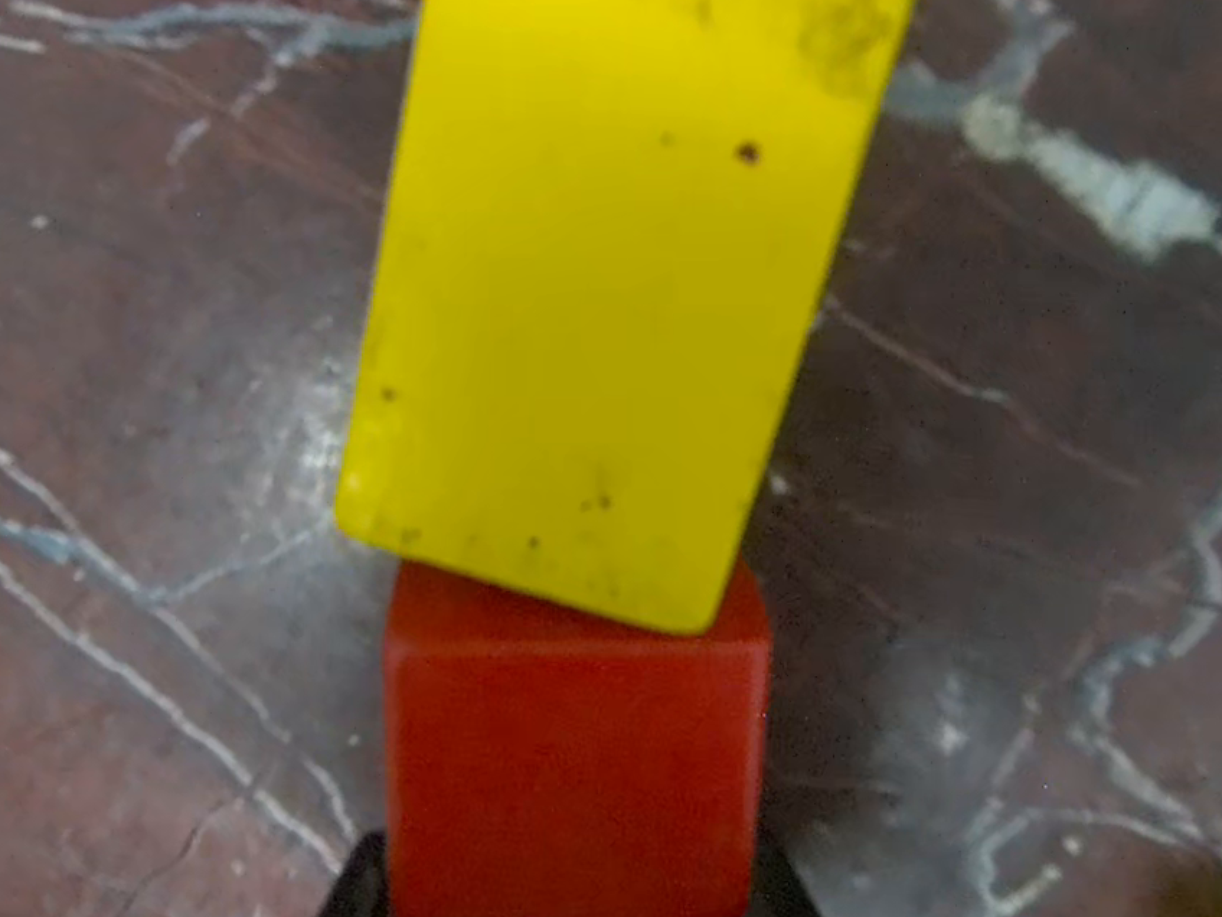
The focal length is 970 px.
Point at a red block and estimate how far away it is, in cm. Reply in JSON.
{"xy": [577, 779], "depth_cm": 7.5}
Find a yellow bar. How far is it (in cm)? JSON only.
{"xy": [680, 46], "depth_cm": 6.0}
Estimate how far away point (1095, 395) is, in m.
0.079
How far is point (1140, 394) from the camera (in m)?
0.079
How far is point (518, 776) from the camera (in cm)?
7.5
